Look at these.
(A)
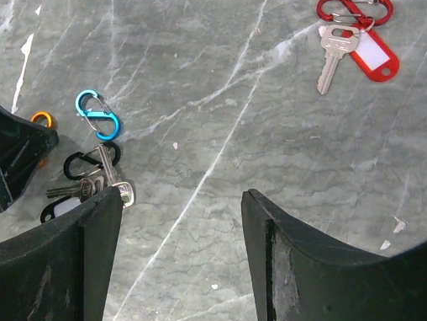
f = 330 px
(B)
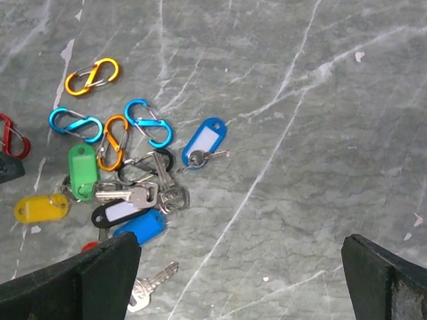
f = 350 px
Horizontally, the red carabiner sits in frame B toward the left.
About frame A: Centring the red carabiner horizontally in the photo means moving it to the left.
